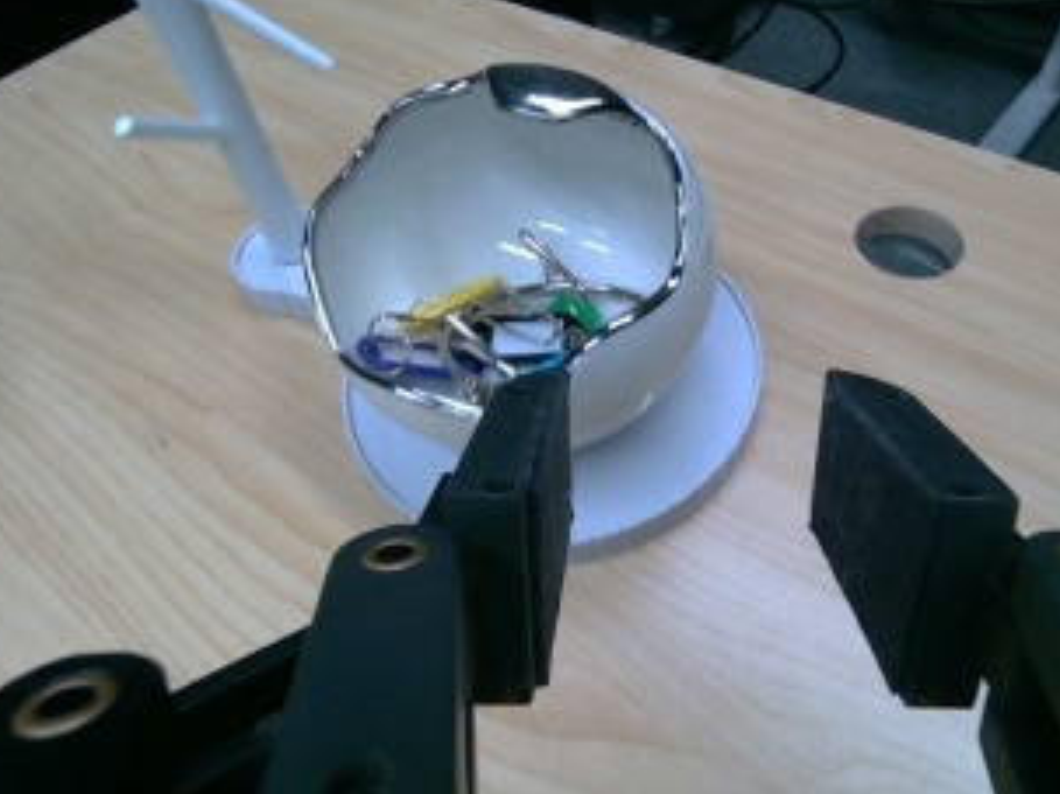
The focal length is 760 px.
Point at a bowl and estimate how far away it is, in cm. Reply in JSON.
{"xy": [512, 236], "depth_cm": 30.7}
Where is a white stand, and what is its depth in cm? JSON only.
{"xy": [1047, 89], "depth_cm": 143.3}
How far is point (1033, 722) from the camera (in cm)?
6.9
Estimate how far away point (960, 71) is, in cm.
155.1
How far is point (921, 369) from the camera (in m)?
0.314
